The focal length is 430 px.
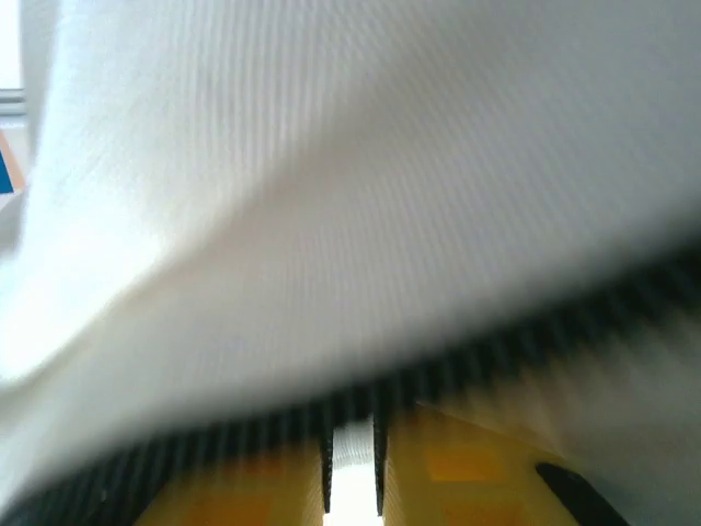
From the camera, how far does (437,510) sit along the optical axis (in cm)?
5.4

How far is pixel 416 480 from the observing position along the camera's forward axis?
60 mm

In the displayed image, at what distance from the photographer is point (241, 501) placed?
0.058 metres

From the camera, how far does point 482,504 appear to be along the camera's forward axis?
0.058m

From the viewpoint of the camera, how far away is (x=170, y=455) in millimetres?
66

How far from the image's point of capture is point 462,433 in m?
0.073

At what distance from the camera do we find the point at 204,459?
6.5 cm

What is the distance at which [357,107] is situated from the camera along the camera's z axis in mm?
131
